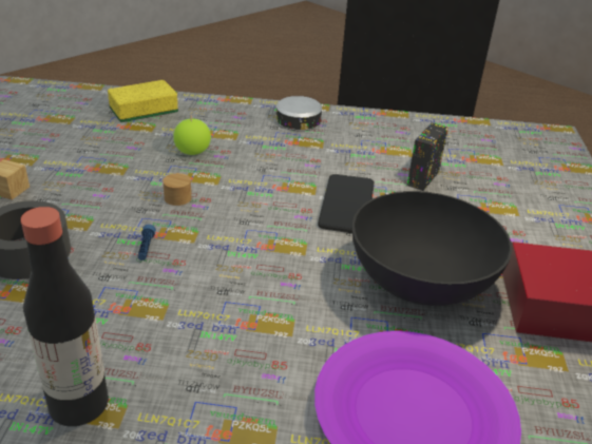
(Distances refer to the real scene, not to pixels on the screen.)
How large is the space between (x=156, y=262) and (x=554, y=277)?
0.496 meters

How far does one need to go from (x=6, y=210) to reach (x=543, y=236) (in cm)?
75.0

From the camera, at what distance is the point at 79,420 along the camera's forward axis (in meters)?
0.625

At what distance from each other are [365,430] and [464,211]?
354 mm

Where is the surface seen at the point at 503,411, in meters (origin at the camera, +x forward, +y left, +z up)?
(0.657, -0.209, -0.191)

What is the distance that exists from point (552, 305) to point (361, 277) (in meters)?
0.229

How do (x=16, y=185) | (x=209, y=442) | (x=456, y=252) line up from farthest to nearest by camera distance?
(x=16, y=185), (x=456, y=252), (x=209, y=442)

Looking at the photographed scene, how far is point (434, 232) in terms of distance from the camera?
0.889 metres

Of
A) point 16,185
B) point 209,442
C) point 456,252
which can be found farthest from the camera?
point 16,185

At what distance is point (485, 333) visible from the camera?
0.770 m

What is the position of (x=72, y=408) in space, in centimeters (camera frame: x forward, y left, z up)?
(61.3, 21.6, -18.0)

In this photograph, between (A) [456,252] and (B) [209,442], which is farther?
(A) [456,252]

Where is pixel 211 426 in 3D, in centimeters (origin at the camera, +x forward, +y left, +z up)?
(63.8, 8.4, -20.4)

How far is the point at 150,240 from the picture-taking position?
86.5 cm

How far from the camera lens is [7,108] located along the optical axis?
119.6 cm

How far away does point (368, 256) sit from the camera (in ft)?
2.484

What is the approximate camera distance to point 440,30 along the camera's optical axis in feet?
8.226

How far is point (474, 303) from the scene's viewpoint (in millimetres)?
813

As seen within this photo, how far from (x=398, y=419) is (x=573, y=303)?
250 mm

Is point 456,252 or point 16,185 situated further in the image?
point 16,185

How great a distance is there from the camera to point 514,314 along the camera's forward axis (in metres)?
0.786

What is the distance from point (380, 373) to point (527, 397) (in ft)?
0.510
